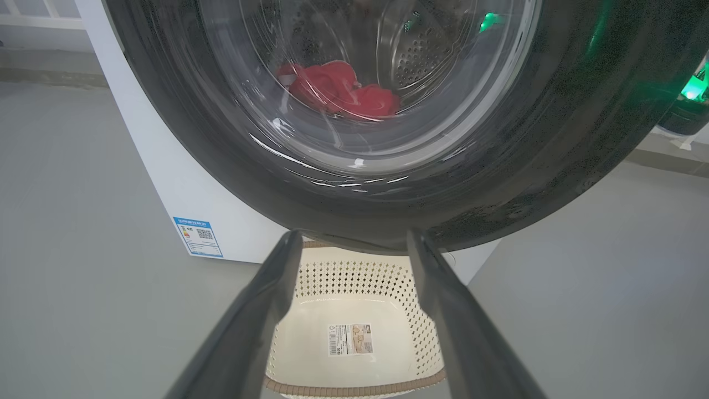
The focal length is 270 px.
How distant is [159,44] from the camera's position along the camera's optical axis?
255 mm

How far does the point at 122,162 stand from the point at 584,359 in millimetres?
1144

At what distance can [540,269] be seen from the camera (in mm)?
615

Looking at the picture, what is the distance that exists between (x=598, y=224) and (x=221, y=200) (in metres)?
0.972

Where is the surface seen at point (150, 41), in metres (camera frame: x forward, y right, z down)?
(0.251, -0.198, -0.149)

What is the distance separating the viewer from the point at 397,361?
1.440ft

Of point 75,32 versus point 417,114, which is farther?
point 75,32

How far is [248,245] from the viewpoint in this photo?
0.503 m

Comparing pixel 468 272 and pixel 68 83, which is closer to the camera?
pixel 468 272

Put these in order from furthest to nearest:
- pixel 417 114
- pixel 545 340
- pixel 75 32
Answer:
pixel 75 32 > pixel 545 340 > pixel 417 114

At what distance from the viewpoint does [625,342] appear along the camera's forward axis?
49.9cm

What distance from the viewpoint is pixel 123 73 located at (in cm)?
29.7

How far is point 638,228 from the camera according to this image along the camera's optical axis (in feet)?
2.468

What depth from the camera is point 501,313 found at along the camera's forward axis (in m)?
0.525

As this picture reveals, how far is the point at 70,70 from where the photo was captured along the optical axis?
858mm

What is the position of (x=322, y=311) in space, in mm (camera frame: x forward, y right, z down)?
(493, -59, 215)

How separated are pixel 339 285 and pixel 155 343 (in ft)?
1.041

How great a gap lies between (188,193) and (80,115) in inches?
30.81

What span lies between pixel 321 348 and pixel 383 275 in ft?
0.526

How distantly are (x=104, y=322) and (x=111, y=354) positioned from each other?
0.063 metres

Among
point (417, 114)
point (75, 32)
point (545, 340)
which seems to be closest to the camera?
point (417, 114)

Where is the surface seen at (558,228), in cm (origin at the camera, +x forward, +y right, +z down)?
(72.1, 55.7, 9.3)
